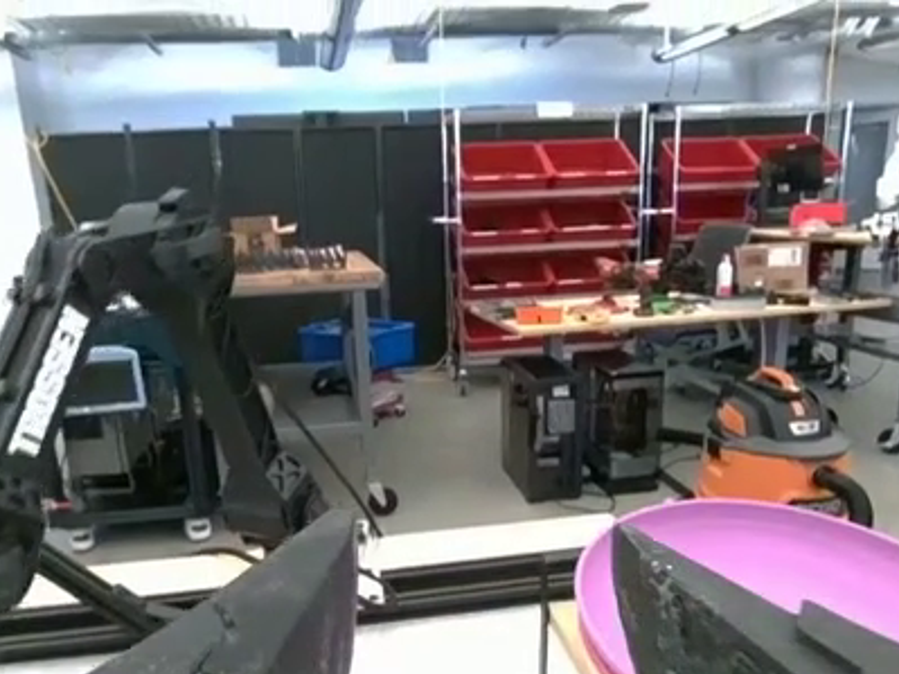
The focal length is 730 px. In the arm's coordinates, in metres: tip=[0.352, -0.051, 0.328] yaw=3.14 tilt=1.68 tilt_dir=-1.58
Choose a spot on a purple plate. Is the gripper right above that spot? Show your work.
Purple plate: at (794, 553)
Going straight down, the gripper lands: below the picture
Gap right in the picture ≈ 0.214 m
Gap up in the picture ≈ 0.293 m
Picture right, in the arm's axes = (cos(yaw), sin(yaw)) = (cos(3.14), sin(3.14)) = (-1.000, 0.002)
Picture up, in the arm's axes = (-sin(yaw), cos(yaw)) = (-0.002, -1.000)
Move = gap right · picture right + gap up · picture up = 0.214 · (-1.000, 0.002) + 0.293 · (-0.002, -1.000) = (-0.215, -0.293) m
Goal = tip + move = (0.352, -0.051) + (-0.215, -0.293) = (0.137, -0.344) m
Distance to move = √((-0.215)² + (-0.293)²) = 0.363 m
Lined up (within 0.02 m)? 0.363 ≥ 0.02, so no
